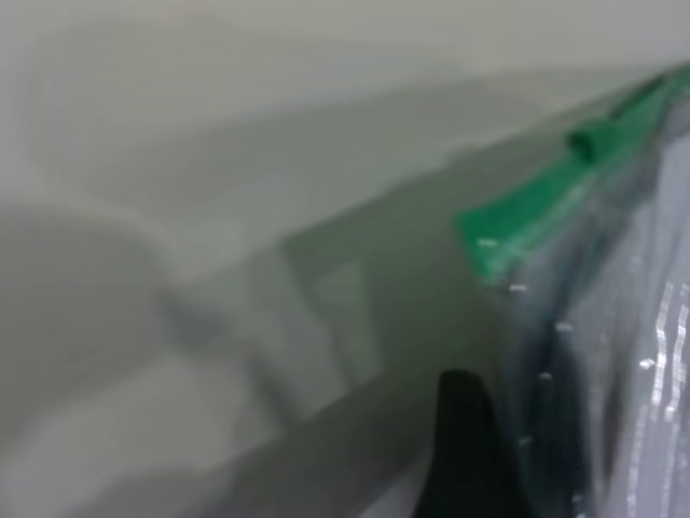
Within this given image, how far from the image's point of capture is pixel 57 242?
10.5 cm

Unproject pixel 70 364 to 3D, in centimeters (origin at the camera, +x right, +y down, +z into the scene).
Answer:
(-4.4, 1.5, 10.3)

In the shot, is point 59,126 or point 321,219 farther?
point 321,219

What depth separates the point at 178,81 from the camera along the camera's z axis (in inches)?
4.90

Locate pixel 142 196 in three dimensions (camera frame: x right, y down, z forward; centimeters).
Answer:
(-3.6, -1.2, 11.6)

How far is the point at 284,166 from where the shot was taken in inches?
5.39

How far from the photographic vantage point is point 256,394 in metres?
0.124

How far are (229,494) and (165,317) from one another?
3.5 cm

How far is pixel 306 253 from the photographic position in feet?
0.456

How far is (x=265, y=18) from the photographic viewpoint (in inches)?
5.52

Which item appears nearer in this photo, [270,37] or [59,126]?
[59,126]

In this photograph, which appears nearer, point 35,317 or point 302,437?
point 35,317

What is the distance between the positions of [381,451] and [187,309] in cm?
5.7

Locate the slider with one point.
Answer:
(595,140)

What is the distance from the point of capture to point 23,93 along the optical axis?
0.342 ft

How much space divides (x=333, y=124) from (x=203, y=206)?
1.62 inches

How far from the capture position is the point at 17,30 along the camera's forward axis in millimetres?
105

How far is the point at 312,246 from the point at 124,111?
0.149 feet
